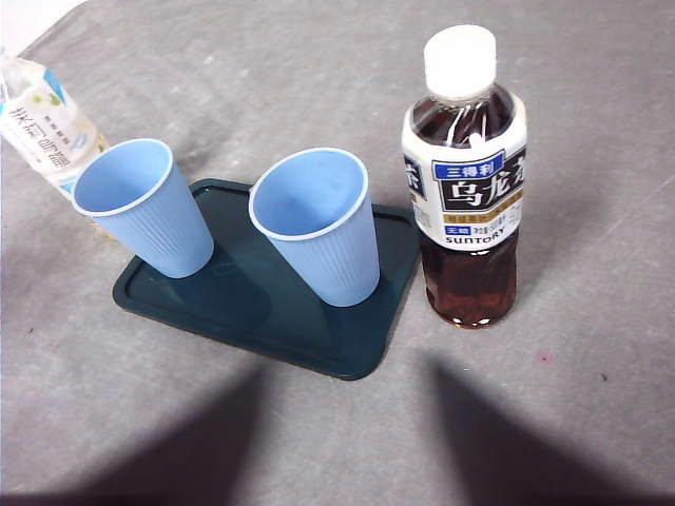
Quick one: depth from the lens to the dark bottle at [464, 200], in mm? 242 millimeters.
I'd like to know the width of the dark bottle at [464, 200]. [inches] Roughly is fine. 2 inches.
